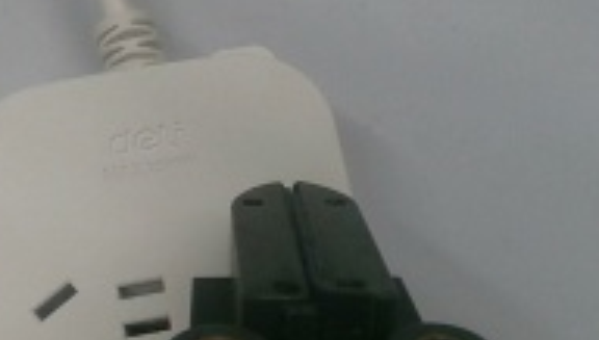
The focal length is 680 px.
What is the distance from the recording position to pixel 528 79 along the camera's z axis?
167mm

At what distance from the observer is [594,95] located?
0.169 meters

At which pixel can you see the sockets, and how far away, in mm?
(101, 329), 104 mm

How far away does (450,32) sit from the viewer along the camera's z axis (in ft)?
0.547

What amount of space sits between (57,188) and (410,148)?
8.0cm

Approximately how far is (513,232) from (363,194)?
34mm

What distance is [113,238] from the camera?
4.29 inches

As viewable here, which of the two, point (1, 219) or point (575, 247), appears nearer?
point (1, 219)

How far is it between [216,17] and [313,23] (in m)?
0.023

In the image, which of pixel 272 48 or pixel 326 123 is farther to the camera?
pixel 272 48

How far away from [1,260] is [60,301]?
0.039 feet

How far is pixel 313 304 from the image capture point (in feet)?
0.243

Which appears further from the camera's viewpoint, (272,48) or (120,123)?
(272,48)

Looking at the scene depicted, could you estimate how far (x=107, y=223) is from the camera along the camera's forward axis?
0.109 metres

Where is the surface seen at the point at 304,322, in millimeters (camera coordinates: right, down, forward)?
(0, 16, 73)

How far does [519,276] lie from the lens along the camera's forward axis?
0.153m

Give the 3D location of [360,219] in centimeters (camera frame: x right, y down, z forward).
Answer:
(0.7, 0.6, 8.9)

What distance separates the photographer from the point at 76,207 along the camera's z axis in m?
0.109
